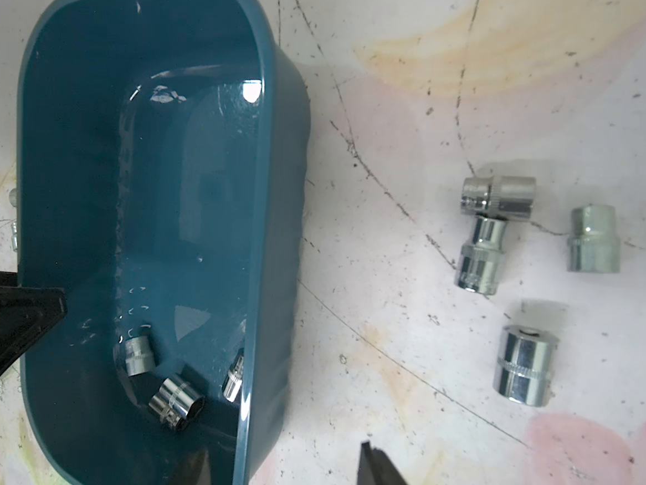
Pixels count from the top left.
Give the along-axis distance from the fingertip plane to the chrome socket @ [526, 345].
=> 2.2 in.
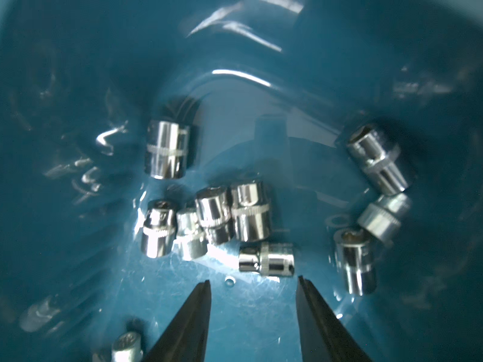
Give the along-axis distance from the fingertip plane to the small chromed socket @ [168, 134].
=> 1.2 in.
